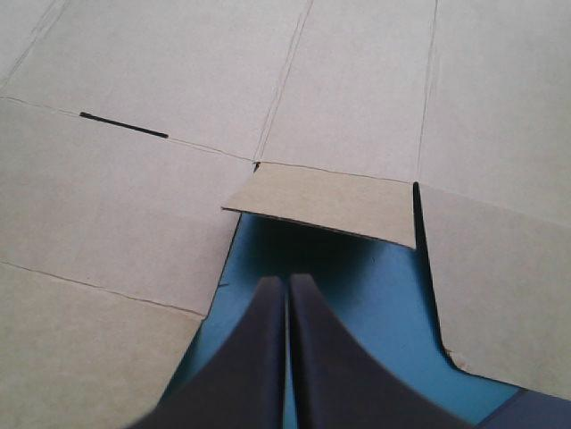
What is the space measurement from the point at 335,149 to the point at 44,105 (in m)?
0.19

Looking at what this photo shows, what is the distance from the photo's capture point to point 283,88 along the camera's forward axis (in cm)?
31.0

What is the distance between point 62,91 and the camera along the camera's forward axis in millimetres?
286

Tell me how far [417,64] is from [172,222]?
0.22m

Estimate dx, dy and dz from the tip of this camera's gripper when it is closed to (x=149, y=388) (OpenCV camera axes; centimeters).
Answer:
(-6.7, 6.4, 9.8)

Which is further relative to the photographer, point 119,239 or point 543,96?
point 543,96

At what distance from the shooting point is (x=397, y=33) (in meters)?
0.35

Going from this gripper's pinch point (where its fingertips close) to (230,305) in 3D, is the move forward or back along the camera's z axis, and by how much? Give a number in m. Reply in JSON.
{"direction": "forward", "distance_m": 0.120}

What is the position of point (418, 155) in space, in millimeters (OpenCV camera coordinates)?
(92, -25, 298)

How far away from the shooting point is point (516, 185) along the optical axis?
296 mm

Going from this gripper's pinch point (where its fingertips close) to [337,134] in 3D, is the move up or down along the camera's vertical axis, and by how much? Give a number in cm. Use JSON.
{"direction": "up", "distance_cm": 7.1}

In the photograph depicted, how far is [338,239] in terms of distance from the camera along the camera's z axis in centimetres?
26.3

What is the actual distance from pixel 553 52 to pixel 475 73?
2.99 inches

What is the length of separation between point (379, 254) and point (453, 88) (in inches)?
5.86

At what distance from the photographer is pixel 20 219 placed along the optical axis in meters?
0.25

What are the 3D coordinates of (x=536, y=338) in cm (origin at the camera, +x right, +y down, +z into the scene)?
(14.2, 8.1, 24.9)

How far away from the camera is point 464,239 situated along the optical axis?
0.27 m

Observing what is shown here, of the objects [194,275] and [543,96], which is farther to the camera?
[543,96]

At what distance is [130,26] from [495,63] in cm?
27.5

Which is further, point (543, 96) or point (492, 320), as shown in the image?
point (543, 96)

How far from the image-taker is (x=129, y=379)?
0.22 metres

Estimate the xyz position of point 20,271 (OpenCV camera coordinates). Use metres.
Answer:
(-0.137, 0.041, 0.234)

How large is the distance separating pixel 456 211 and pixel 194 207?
0.538ft

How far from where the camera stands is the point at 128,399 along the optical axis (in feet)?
0.71

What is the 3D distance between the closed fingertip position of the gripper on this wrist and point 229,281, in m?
0.13
